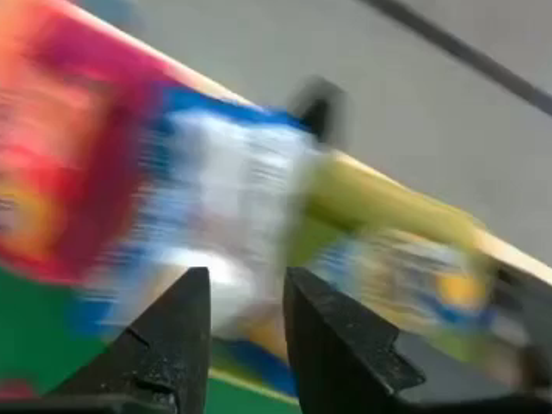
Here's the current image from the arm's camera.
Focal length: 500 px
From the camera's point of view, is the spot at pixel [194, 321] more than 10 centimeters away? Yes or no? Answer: No.
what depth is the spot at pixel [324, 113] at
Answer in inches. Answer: The depth is 13.7 inches.
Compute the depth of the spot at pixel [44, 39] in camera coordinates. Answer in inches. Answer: Roughly 9.9 inches from the viewpoint.
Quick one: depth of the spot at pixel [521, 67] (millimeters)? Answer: The depth is 1598 millimeters.
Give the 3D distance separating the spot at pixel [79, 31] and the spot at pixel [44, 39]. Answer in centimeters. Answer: My estimate is 2.1 centimeters.
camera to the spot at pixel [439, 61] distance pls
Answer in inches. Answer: I'd estimate 58.2 inches.
